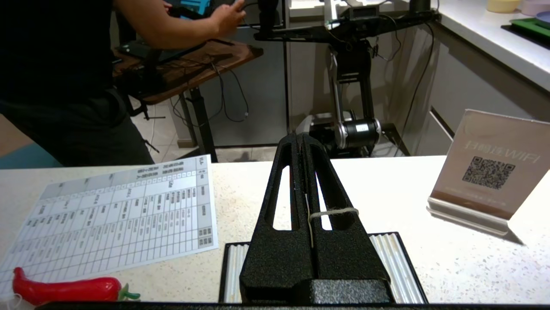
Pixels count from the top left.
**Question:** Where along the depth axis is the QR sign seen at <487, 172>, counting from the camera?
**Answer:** Around 355 millimetres.

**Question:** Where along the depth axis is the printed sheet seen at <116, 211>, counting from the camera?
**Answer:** Around 442 millimetres.

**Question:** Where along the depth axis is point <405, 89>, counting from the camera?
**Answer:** Around 1585 millimetres.

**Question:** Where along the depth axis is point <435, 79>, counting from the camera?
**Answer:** Around 1295 millimetres.

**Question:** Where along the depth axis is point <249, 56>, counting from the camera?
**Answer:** Around 1051 millimetres.

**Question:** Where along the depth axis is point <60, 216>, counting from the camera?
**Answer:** Around 440 millimetres.

